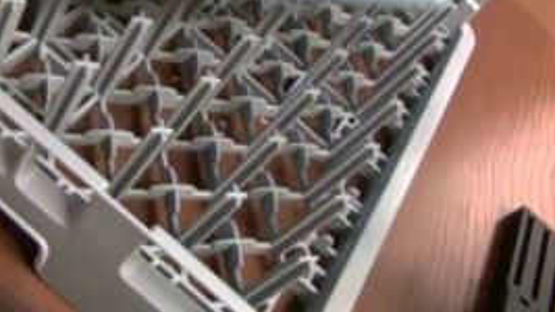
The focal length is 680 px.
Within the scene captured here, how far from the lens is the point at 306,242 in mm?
480

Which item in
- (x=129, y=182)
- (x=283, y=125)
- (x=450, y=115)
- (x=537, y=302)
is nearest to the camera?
(x=129, y=182)

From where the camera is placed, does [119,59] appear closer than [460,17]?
Yes

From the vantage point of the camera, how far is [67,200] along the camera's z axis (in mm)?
329

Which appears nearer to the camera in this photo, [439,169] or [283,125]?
[283,125]

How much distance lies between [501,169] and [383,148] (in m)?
0.161

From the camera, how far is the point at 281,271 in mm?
387

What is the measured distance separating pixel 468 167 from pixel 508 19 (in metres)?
0.283

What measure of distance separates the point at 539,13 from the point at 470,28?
220mm

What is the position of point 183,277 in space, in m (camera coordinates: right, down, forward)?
(-0.046, 0.059, 0.334)

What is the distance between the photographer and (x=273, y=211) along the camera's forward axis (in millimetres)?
471

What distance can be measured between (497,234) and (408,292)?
0.139 meters

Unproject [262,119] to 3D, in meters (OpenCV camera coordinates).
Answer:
(-0.011, -0.028, 0.517)

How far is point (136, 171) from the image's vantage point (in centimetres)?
39.0

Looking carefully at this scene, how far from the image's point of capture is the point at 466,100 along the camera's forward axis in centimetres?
69.7

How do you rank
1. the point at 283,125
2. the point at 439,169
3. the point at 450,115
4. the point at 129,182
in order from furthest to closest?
the point at 450,115 > the point at 439,169 > the point at 283,125 > the point at 129,182

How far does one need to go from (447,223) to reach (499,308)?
82 mm

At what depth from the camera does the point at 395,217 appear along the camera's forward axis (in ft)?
1.845

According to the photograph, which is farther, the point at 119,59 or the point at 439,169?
the point at 439,169

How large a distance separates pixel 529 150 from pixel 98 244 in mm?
518

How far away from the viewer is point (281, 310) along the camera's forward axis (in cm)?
45.6

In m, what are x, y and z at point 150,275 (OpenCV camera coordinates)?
(-0.064, 0.060, 0.344)

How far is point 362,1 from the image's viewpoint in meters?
0.291
